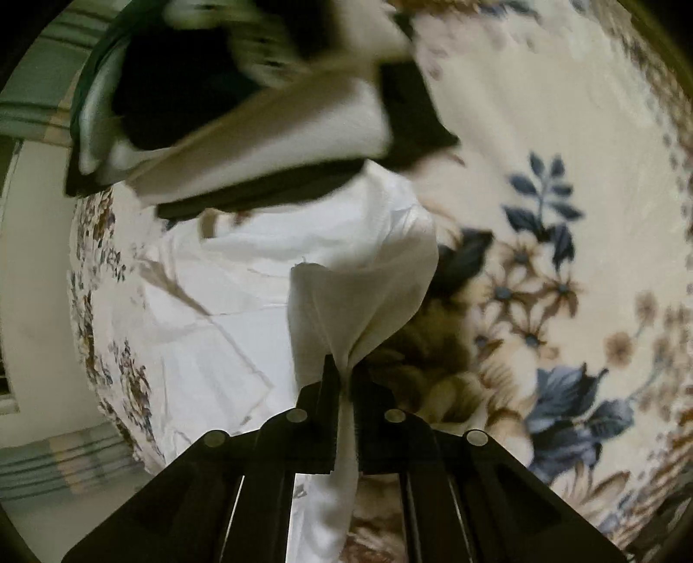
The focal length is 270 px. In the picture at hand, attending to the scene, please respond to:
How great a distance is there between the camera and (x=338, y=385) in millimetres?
92

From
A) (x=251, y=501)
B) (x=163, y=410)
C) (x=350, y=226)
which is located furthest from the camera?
(x=163, y=410)

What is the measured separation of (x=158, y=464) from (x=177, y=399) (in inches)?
5.77

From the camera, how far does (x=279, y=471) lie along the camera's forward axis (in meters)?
0.053

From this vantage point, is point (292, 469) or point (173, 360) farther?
point (173, 360)

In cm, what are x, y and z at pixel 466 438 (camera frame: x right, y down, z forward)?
(3.6, 4.2, 6.3)

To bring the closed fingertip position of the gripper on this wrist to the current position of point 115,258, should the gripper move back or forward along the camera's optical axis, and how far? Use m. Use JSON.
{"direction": "forward", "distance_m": 0.085}

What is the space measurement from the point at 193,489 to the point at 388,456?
51 mm

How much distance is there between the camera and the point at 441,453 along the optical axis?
0.062 metres

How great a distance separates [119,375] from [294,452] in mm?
308

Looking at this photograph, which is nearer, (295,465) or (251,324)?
(295,465)

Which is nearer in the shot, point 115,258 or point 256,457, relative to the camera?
point 256,457

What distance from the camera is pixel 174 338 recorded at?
16.5cm

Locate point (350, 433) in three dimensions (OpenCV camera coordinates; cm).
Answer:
(0.3, 5.2, 8.8)

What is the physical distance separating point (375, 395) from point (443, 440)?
2.8cm

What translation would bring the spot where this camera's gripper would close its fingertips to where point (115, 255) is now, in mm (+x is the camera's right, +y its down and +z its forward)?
(-252, -78, 86)

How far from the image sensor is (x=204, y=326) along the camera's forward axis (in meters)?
0.151

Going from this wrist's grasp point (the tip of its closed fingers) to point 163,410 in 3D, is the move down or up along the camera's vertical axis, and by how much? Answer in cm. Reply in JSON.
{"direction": "down", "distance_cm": 6.9}

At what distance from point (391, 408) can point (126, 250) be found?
278mm

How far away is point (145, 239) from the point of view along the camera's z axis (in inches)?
7.34

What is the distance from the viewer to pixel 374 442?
66 mm

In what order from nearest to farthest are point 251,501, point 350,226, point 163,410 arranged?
1. point 251,501
2. point 350,226
3. point 163,410

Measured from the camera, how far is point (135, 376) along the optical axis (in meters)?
0.202

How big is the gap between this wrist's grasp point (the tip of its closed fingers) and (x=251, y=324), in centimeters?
5.5

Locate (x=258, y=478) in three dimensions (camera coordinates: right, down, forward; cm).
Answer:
(-2.0, 4.4, 5.0)

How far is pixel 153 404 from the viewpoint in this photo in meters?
0.189

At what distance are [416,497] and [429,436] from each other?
2.2 cm
